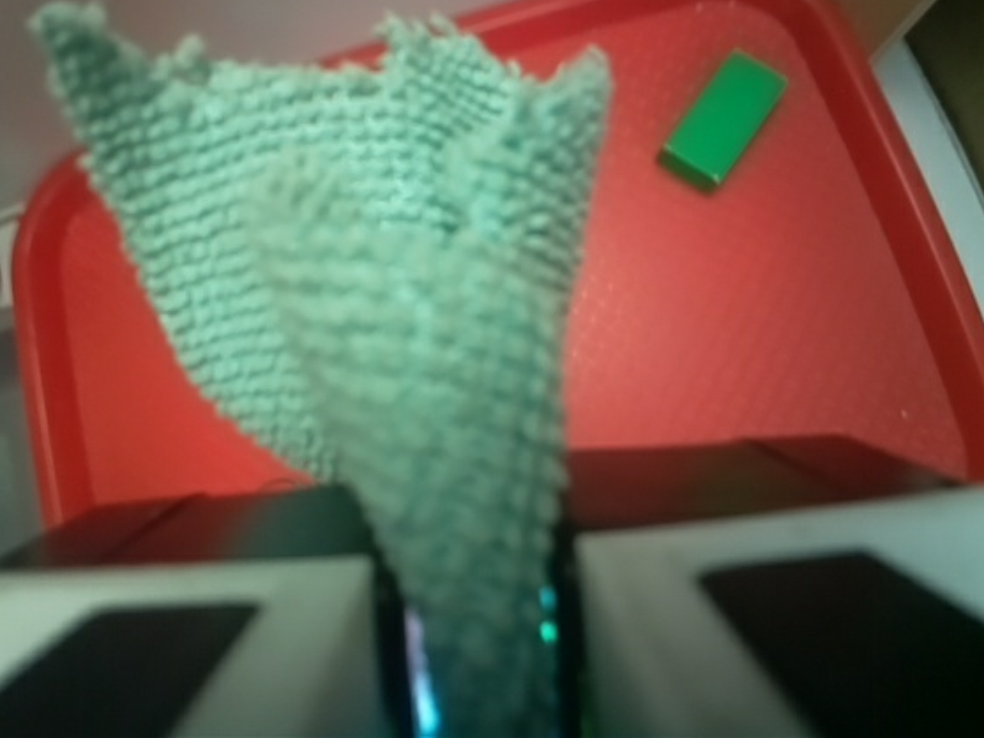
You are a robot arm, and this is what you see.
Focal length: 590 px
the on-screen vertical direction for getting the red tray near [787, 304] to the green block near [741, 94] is up
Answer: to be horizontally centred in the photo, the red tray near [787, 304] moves left.
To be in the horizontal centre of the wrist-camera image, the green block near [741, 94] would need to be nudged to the left.
